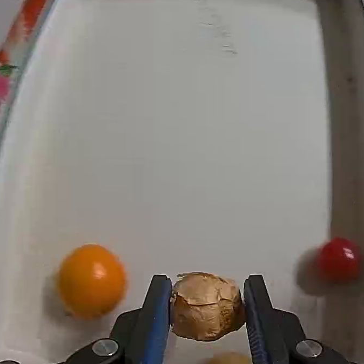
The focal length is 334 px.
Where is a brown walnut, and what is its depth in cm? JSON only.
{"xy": [206, 306], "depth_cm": 10.8}
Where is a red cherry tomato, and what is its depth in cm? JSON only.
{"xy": [337, 258], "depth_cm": 16.2}
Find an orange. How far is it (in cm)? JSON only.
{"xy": [91, 280], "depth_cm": 14.3}
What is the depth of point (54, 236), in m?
0.176
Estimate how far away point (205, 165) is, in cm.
18.7
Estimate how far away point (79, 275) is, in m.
0.144
